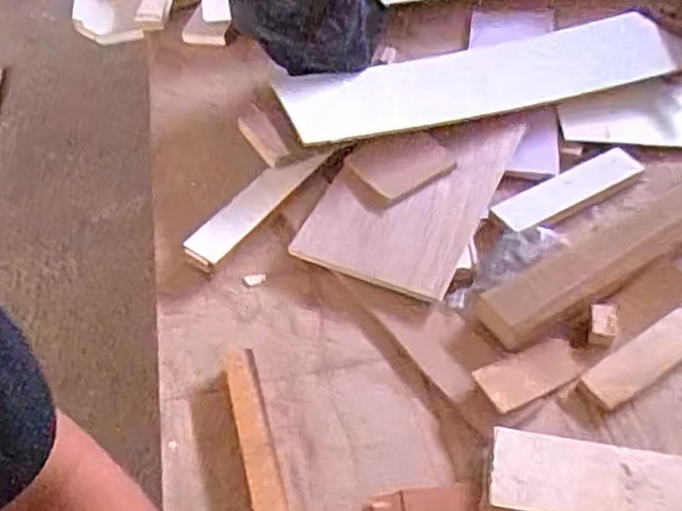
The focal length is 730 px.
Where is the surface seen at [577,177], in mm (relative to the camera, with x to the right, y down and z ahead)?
(268, -89, 843)

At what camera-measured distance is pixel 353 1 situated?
0.898 meters

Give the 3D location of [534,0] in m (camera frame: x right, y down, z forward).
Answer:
(0.290, -0.382, 1.107)

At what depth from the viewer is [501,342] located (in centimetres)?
70.0

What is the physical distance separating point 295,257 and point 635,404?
36.2 cm

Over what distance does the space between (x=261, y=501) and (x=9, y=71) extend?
2.118m

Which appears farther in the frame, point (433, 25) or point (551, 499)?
point (433, 25)

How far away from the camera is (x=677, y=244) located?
2.509 feet

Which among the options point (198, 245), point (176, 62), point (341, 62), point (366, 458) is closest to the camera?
point (366, 458)

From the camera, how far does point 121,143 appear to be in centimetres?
193.6

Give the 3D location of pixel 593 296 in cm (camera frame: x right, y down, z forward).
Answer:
(24.5, 4.0, 72.1)

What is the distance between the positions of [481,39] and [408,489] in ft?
2.320

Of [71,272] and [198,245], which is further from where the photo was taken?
[71,272]

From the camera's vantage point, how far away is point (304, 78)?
3.109ft

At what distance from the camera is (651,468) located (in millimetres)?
607

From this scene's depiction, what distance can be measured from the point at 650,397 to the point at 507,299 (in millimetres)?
152

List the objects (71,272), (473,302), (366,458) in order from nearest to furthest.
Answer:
(366,458) → (473,302) → (71,272)

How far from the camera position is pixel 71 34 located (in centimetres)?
228.3

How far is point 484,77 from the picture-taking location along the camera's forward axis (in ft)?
3.193

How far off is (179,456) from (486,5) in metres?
0.778

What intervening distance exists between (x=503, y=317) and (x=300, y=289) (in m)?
0.209

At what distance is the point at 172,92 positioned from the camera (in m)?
1.048

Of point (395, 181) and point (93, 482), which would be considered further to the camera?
point (395, 181)
